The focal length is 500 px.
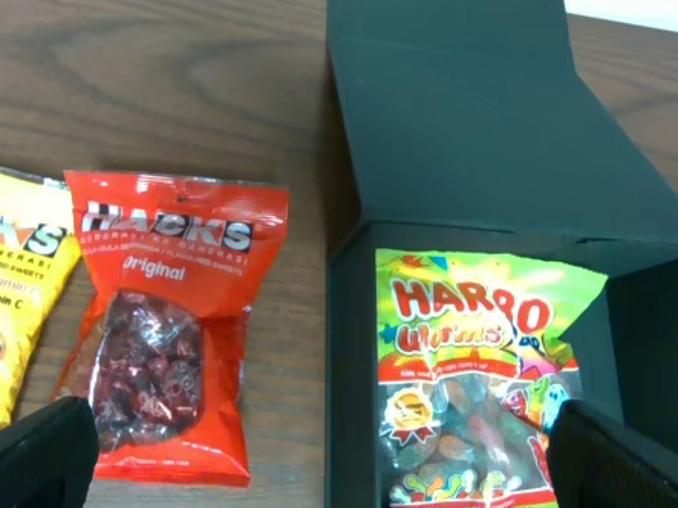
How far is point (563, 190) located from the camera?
282mm

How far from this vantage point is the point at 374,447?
0.21 meters

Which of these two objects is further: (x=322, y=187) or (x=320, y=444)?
(x=322, y=187)

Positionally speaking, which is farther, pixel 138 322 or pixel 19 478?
pixel 138 322

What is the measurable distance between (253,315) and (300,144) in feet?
0.39

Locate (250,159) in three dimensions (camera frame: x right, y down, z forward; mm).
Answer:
(-57, -60, 316)

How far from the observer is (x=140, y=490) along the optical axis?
253 mm

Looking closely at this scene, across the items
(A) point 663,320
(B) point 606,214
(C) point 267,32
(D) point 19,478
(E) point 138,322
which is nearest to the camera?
(D) point 19,478

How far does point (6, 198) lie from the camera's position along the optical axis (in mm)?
253

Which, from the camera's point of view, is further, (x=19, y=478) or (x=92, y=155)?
(x=92, y=155)

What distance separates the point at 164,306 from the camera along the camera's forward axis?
0.24 metres

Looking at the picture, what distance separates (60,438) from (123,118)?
0.26 meters

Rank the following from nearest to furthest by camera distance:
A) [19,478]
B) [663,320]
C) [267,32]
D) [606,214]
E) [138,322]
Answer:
[19,478]
[138,322]
[606,214]
[663,320]
[267,32]

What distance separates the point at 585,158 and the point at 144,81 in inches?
11.09

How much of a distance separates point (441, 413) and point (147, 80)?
10.76 inches

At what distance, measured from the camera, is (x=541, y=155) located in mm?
301

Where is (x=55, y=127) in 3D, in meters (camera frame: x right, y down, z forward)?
(-0.172, -0.077, 0.292)

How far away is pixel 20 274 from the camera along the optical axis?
0.24 meters

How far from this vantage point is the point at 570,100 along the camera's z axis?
1.191 ft

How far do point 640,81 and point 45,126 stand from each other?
449mm

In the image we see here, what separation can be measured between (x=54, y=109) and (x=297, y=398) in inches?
8.98

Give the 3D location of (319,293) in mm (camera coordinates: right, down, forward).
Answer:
(-13, 24, 304)

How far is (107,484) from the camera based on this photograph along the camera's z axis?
9.85 inches
